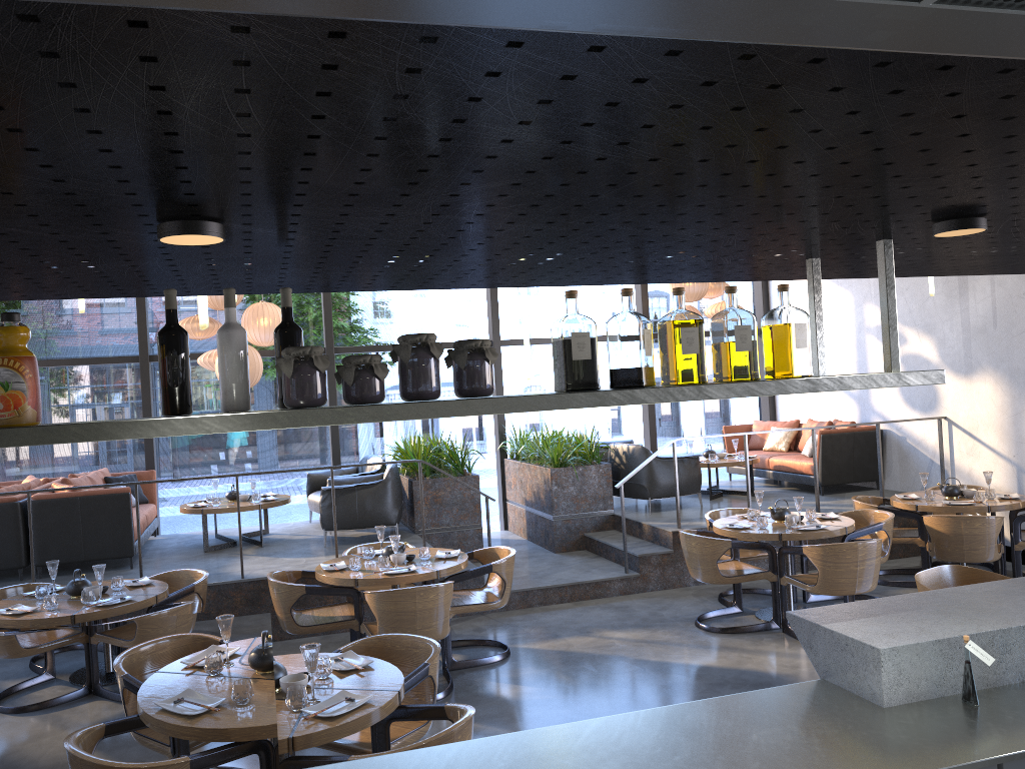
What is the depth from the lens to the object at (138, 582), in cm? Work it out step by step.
Edge pixels: (124, 585), (154, 581)
Real span across the line of sight: about 20.7 cm
Apparent span = sqrt((154 - 124)^2 + (585 - 581)^2) = 30 px
Focal length: about 890 px
Distance = focal length * real span / apparent span = 890 * 20.7 / 30 = 614.1 cm
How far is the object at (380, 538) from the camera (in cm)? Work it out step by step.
Edge pixels: (381, 525), (379, 554)
Real span across the line of sight: about 22.2 cm
Apparent span = sqrt((381 - 379)^2 + (554 - 525)^2) = 29 px
Distance = focal length * real span / apparent span = 890 * 22.2 / 29 = 681.3 cm
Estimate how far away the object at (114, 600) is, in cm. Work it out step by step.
Edge pixels: (91, 603), (133, 599)
Real span across the line of sight: about 26.5 cm
Apparent span = sqrt((133 - 91)^2 + (603 - 599)^2) = 42 px
Distance = focal length * real span / apparent span = 890 * 26.5 / 42 = 561.5 cm
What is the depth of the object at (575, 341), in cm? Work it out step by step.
Edge pixels: (571, 290), (577, 391)
Real span across the line of sight: about 27.5 cm
Apparent span = sqrt((577 - 571)^2 + (391 - 290)^2) = 101 px
Distance = focal length * real span / apparent span = 890 * 27.5 / 101 = 242.3 cm
